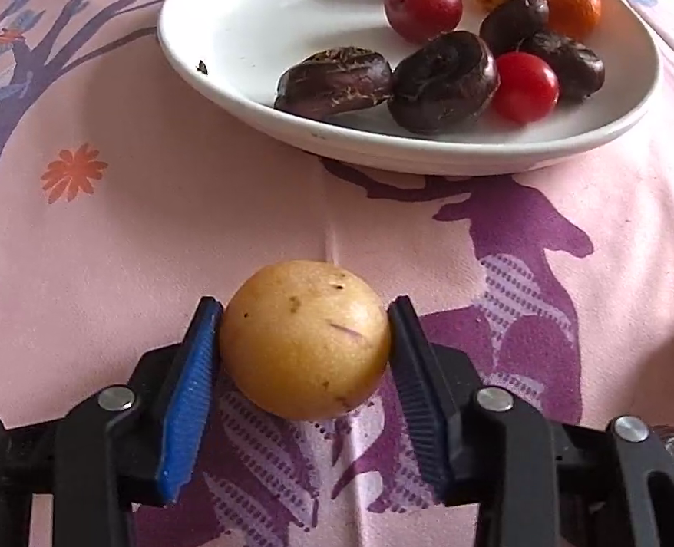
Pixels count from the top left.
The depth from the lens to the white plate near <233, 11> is 0.23 m.
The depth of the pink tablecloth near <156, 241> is 0.16 m.
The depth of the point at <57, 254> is 0.16 m.
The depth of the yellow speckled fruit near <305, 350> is 0.10 m.
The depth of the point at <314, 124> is 0.14 m.
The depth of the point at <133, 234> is 0.16 m.
